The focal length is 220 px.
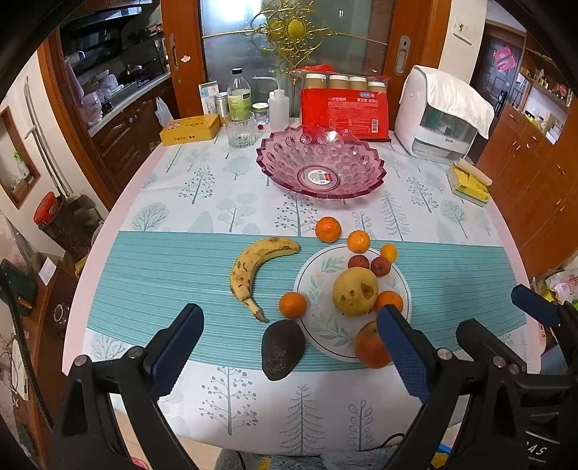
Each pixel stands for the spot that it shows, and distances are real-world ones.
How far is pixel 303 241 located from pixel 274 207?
0.319 ft

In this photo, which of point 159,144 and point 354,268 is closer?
point 354,268

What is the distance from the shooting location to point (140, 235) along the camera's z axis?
39.5 centimetres

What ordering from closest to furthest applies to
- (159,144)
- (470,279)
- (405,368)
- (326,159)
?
(405,368), (470,279), (326,159), (159,144)

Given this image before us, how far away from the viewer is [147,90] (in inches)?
46.24

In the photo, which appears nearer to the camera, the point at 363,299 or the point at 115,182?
the point at 363,299

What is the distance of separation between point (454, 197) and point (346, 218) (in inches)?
14.77

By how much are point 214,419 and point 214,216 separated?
0.361 m

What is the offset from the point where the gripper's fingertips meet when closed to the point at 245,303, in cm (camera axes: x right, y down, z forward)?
(-6.1, 5.1, 18.7)

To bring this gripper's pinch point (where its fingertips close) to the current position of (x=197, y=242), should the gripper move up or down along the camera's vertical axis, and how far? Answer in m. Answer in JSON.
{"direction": "up", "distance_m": 0.040}

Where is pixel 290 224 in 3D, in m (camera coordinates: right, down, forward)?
(0.006, -0.039, 0.417)

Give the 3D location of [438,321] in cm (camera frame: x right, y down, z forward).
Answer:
(26.7, 13.5, 30.9)

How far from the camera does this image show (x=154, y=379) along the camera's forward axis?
0.194 ft

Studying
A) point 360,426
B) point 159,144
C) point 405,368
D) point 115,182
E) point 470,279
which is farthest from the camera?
point 115,182

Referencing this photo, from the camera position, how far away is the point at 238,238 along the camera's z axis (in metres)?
0.395

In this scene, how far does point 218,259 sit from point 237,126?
1.173ft

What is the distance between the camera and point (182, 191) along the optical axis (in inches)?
18.26

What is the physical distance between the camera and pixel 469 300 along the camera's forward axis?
1.072 ft

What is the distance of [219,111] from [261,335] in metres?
0.667

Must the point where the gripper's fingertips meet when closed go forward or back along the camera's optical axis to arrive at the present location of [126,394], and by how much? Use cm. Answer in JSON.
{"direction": "back", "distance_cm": 8.6}

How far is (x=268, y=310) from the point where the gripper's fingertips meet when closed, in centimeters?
20.7

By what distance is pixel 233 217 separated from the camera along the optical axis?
0.423 metres

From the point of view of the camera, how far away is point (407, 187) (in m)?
0.495

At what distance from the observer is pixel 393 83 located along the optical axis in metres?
0.542

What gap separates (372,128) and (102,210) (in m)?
1.579

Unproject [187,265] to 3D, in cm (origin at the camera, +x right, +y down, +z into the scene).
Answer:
(-17.5, 3.5, 36.2)

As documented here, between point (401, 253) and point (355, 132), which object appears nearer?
point (401, 253)
